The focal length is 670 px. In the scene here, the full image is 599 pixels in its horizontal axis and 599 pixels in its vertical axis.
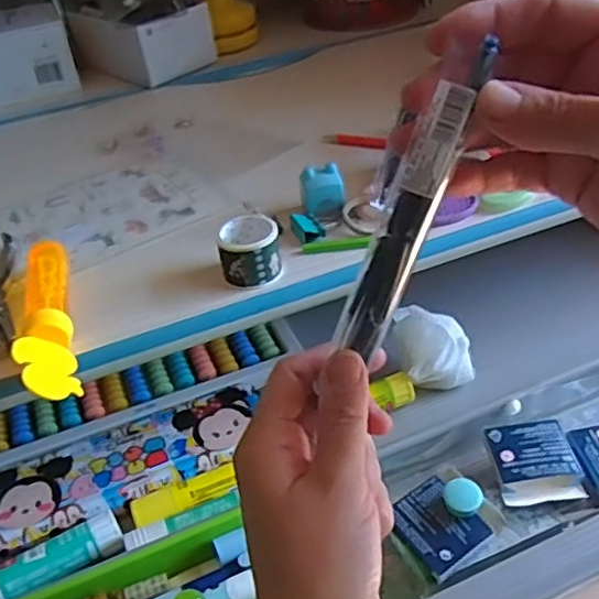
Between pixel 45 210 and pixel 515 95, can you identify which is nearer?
pixel 515 95

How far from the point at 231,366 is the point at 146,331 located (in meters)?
0.133

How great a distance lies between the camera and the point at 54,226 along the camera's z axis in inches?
19.13

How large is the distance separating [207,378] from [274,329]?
0.220 feet

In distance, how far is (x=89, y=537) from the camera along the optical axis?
0.393 m

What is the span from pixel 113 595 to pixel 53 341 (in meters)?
0.139

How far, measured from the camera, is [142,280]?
0.407 m

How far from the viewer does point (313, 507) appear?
24.7 centimetres

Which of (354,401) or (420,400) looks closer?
(354,401)

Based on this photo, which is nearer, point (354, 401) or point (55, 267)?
point (354, 401)

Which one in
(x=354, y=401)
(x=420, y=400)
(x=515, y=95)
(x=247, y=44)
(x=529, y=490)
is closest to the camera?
(x=515, y=95)

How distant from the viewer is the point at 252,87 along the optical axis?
685 millimetres

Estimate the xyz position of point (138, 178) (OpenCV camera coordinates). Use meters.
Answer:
(-0.127, -0.095, 0.530)

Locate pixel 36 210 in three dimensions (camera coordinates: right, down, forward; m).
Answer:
(-0.199, -0.067, 0.509)

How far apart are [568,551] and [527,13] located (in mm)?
268

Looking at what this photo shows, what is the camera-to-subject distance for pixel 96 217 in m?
0.488

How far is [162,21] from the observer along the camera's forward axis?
67.6cm

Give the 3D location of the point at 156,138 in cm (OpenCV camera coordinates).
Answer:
(-12.3, -13.9, 58.4)

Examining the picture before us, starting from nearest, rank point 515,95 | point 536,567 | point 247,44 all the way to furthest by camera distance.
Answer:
1. point 515,95
2. point 536,567
3. point 247,44

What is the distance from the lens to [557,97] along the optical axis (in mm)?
231

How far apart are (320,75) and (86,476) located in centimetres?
45.2

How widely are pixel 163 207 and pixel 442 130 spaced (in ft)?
0.951

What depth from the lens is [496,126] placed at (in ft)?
0.784
